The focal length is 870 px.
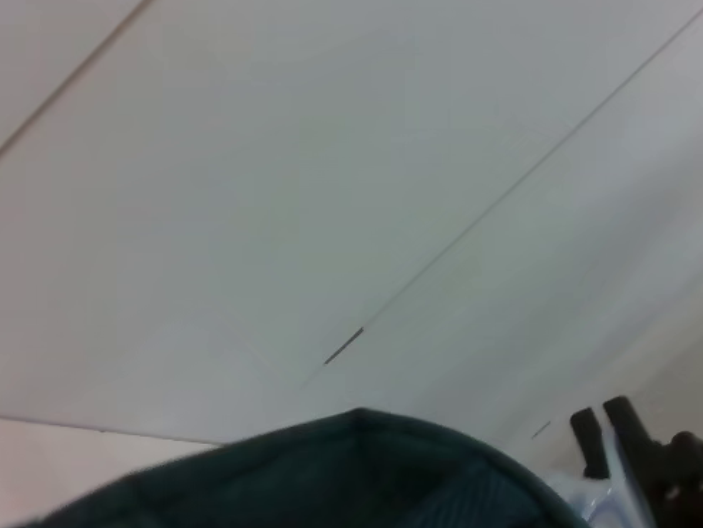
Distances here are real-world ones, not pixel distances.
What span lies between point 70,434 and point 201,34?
28.9 centimetres

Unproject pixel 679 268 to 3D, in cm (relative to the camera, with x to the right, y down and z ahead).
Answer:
(44.7, 0.7, 117.7)

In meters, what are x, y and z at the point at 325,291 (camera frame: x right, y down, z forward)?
(-0.018, 0.020, 0.624)

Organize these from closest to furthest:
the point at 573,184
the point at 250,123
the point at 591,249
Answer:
the point at 250,123 → the point at 573,184 → the point at 591,249

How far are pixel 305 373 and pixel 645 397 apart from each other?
121.8 cm

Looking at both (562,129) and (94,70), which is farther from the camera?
(562,129)

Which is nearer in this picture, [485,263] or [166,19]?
[166,19]

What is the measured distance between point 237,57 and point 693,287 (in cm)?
107.3

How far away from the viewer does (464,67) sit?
522 mm

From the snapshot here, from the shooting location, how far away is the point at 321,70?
44.9cm

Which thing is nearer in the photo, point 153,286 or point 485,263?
point 153,286

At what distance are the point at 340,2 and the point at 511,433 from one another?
3.218 ft

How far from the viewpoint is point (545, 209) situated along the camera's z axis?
29.43 inches

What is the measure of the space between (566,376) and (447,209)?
2.217 feet

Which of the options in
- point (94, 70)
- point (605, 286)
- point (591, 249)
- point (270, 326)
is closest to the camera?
point (94, 70)

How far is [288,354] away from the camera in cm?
66.4

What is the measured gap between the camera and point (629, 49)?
626 mm

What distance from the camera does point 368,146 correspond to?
52.2 centimetres

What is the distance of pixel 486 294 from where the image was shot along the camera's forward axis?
81.8 centimetres

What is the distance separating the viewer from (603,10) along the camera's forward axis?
0.568m

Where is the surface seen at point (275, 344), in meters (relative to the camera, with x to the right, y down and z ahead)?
(-0.056, 0.059, 0.640)

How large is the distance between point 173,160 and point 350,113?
0.107 m

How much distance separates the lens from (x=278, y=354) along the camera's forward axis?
2.148 feet
